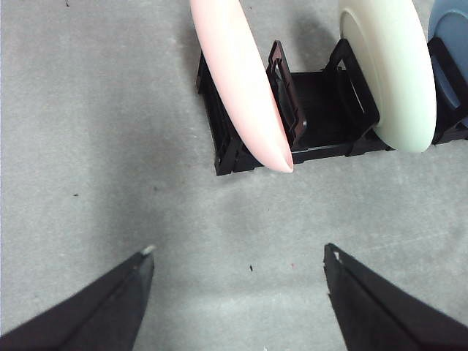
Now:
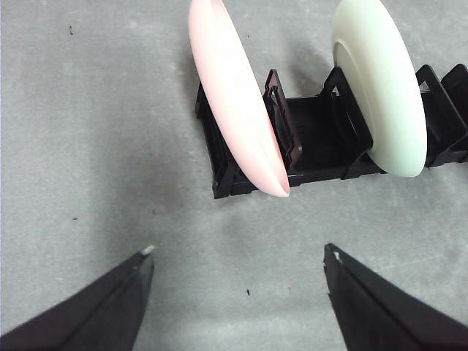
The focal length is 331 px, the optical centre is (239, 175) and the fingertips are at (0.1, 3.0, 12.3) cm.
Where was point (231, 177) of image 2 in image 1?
[233, 153]
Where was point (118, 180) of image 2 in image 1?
[119, 157]
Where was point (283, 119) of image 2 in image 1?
[287, 94]
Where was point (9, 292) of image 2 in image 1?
[11, 268]
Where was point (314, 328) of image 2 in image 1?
[316, 304]
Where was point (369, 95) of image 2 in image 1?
[377, 67]
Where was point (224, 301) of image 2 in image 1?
[227, 277]
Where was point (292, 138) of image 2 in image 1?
[296, 113]
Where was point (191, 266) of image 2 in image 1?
[194, 242]
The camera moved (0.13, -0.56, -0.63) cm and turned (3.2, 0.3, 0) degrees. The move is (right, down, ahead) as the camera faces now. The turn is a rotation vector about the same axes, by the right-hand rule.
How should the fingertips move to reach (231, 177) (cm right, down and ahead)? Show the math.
Same point in image 1: (233, 153)
Lens distortion: small
Corrected for the turn = (233, 153) rotated by (-3.2, -0.3, 0) degrees = (231, 172)
Shift in y = 172 - 177 = -5 px, too small to triangulate
Estimated depth ≈ 32.3 cm
Right of the camera = (x - centre x) · depth / focal length = (231 - 239) · 32.3 / 331 = -0.8 cm
Down from the camera = (y - centre y) · depth / focal length = (177 - 175) · 32.3 / 331 = 0.2 cm
From the fingertips = (right, down, depth) - fingertips = (-0.8, 0.2, 32.3) - (0.1, 3.0, 12.3) = (-0.9, -2.8, 20.0) cm
Between the fingers? no
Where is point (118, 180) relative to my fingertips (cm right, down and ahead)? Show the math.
Same point in image 1: (119, 157)
Lens distortion: small
Corrected for the turn = (119, 157) rotated by (-3.2, -0.3, 0) degrees = (117, 175)
Shift in y = 175 - 180 = -5 px, too small to triangulate
Estimated depth ≈ 35.1 cm
Right of the camera = (x - centre x) · depth / focal length = (118 - 239) · 35.1 / 331 = -12.8 cm
Down from the camera = (y - centre y) · depth / focal length = (180 - 175) · 35.1 / 331 = 0.5 cm
From the fingertips = (right, down, depth) - fingertips = (-12.8, 0.5, 35.1) - (0.1, 3.0, 12.3) = (-12.9, -2.5, 22.8) cm
Between the fingers? no
